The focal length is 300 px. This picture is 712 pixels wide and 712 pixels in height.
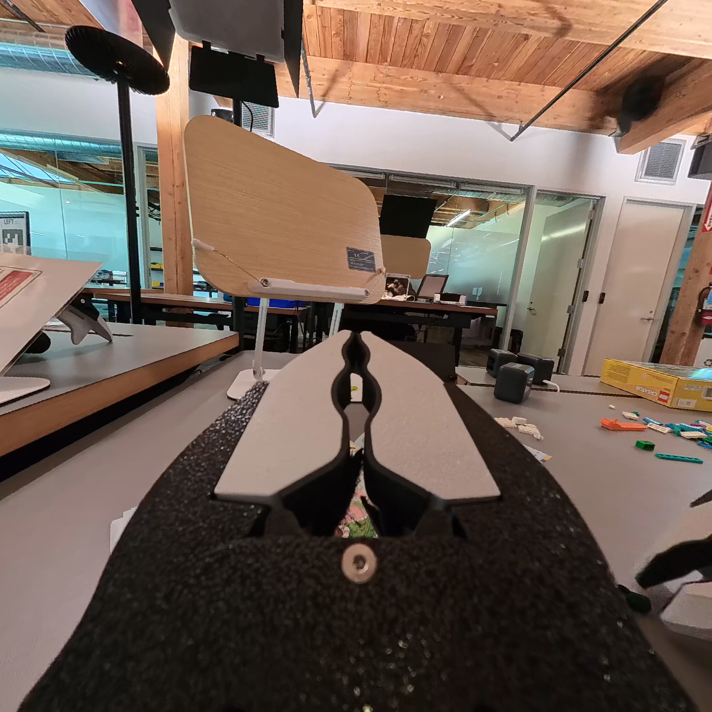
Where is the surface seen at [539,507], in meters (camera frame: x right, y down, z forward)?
(0.038, 0.031, 0.062)

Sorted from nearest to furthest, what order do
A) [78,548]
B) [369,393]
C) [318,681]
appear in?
[318,681] < [369,393] < [78,548]

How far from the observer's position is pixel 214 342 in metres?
0.586

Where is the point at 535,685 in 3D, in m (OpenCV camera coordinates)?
(0.023, 0.042, 0.038)

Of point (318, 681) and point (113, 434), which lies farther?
point (113, 434)

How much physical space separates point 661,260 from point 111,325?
5.976m

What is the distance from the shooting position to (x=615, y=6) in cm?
232.1

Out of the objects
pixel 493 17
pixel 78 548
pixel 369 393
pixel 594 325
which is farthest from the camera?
pixel 594 325

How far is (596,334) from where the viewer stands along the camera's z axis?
14.051ft

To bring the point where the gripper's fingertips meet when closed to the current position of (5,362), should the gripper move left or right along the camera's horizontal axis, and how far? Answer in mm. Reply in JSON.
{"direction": "left", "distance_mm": 310}

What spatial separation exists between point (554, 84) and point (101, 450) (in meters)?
5.189

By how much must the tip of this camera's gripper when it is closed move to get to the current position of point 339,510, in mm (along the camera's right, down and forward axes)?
(-12, 118, 68)

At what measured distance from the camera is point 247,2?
50.4 centimetres

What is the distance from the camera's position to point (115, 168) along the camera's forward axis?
12.942ft

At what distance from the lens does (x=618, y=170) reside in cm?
379.3

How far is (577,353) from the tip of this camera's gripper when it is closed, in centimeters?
520.4

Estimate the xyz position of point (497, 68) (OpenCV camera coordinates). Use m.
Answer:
(1.559, -3.174, 3.301)

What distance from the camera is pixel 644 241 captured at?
4022 mm

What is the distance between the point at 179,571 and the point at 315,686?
0.093 feet

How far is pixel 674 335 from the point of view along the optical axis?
296.4 centimetres

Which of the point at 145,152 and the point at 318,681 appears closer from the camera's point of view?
the point at 318,681

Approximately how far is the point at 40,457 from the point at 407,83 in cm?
458.8

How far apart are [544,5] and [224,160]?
11.518 ft

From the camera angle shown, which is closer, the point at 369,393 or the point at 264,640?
the point at 264,640

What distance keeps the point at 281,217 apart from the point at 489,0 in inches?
130.62

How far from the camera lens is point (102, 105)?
3.238m

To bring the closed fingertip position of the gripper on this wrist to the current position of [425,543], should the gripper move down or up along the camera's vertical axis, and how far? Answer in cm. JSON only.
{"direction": "down", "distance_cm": 4.2}
